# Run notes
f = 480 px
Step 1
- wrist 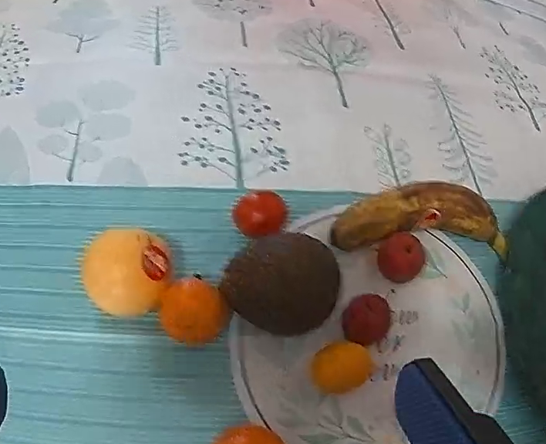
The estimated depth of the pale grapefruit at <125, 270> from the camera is 256 mm.
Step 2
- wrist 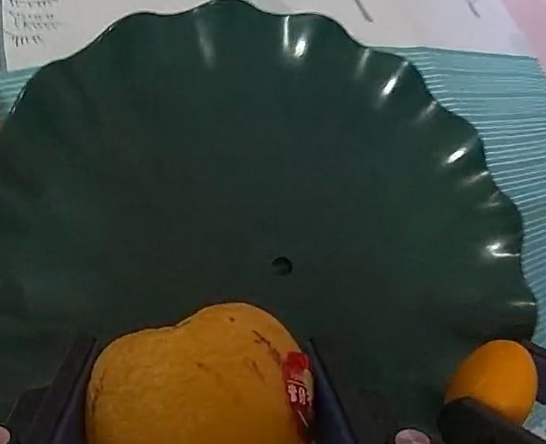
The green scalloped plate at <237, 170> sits 193 mm from the camera.
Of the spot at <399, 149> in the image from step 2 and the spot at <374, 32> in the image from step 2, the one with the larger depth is the spot at <374, 32> in the image from step 2.
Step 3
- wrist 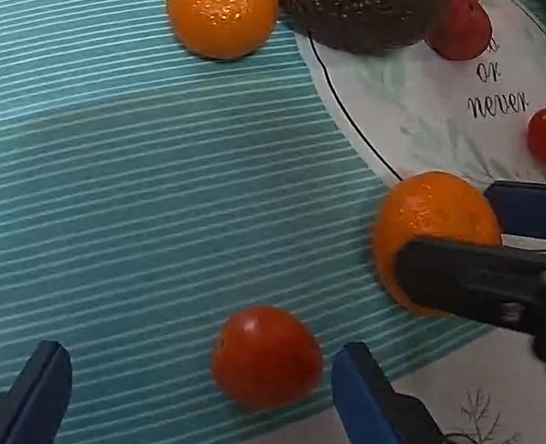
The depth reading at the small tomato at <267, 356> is 120 mm.
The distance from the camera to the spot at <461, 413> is 155 mm.
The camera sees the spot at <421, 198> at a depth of 141 mm.
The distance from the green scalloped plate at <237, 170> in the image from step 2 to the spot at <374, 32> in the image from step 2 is 144 mm.
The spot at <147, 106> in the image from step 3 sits 159 mm from the camera.
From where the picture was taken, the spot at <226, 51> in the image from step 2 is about 201 mm away.
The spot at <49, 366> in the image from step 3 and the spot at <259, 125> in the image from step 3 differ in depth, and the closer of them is the spot at <49, 366> in the image from step 3.
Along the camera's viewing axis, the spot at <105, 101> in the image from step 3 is 155 mm out.
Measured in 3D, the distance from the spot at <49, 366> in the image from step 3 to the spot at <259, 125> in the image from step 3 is 111 mm.
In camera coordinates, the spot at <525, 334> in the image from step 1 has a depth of 302 mm.
